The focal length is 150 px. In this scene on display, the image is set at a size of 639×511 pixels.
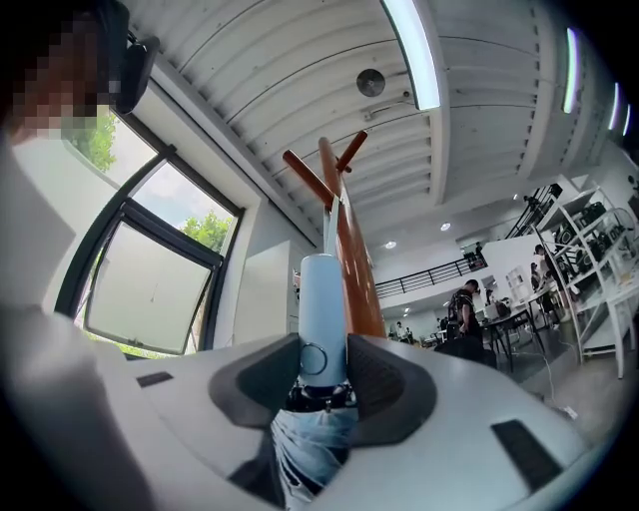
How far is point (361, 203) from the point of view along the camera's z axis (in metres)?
1.98

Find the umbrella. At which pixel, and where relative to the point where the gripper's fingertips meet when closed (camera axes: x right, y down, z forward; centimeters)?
(321, 299), offset (0.6, -2.6, -0.6)

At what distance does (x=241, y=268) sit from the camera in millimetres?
1021

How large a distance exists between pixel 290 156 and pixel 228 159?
148.8 centimetres

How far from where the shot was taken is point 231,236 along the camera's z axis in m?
1.30

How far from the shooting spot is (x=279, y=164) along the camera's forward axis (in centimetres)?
143.5

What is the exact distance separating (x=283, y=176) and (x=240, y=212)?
630mm

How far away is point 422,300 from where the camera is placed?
5.58m

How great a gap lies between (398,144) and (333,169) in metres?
1.69

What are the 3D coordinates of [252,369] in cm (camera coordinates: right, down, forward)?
(-3.3, 5.1, 5.6)

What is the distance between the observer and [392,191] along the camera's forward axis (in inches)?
71.54

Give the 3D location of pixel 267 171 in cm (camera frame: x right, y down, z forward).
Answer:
(-61.6, -97.9, 146.6)

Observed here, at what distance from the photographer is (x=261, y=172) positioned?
1353 mm

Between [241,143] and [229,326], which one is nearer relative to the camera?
[229,326]

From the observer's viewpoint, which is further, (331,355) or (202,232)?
(202,232)

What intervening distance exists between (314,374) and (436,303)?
7.39m

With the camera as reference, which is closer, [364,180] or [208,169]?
[208,169]

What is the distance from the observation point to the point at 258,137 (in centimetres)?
116.2
